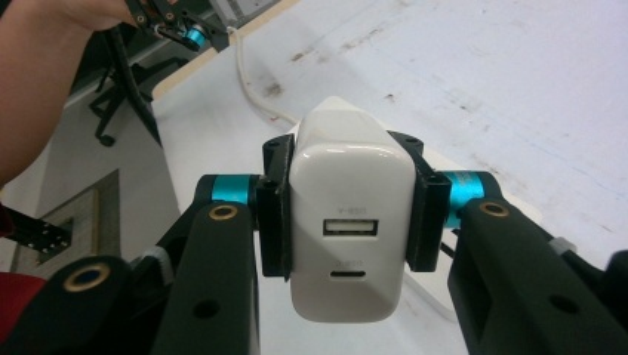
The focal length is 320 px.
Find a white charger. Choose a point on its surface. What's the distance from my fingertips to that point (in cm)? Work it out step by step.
Where the fingertips would meet: at (339, 195), depth ≈ 11.2 cm
White charger: at (351, 166), depth ≈ 8.2 cm
Ahead = object depth - fingertip depth = 8.2 - 11.2 = -3.0 cm
Right of the fingertips ≈ 0.1 cm
Down from the fingertips ≈ -0.9 cm
Distance = √(ahead² + right² + down²) = √((-3.0)² + 0.1² + (-0.9)²) = 3.1 cm
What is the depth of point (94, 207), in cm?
156.1
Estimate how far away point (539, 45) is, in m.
0.308
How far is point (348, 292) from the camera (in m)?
0.096
